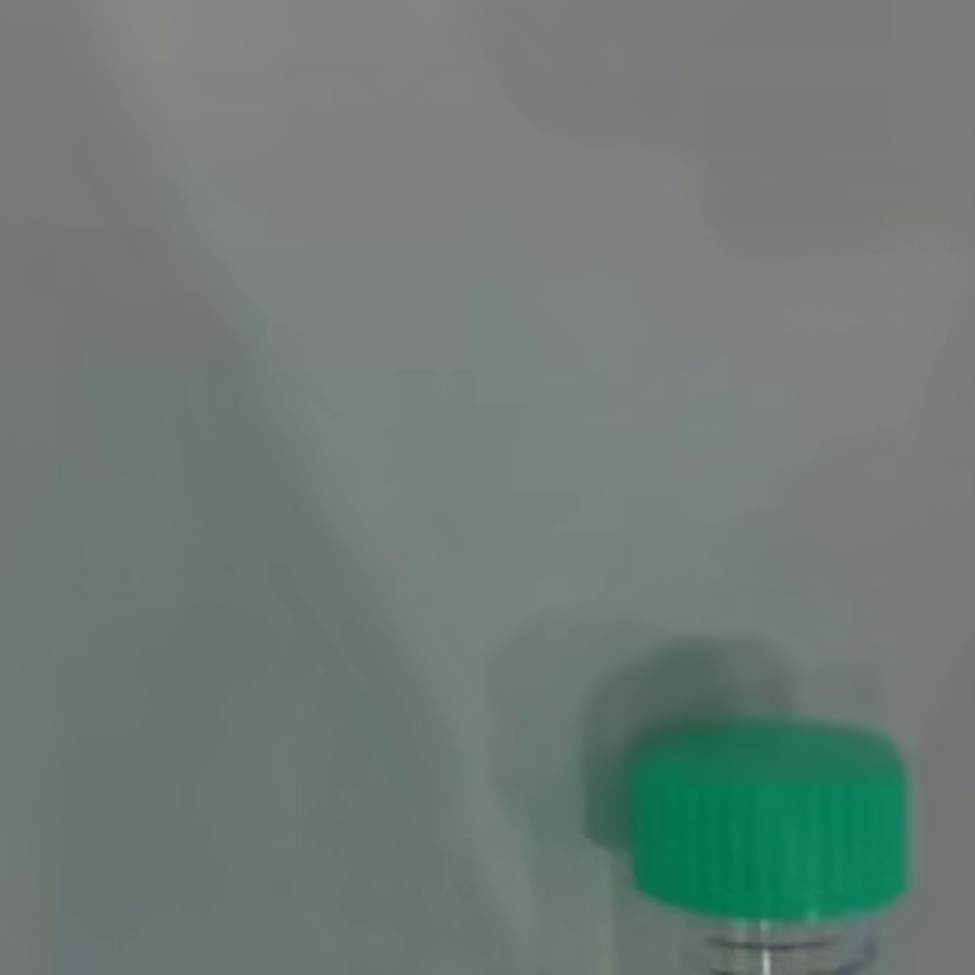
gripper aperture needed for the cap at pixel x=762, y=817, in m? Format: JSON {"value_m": 0.025}
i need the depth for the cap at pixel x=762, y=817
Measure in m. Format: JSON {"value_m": 0.177}
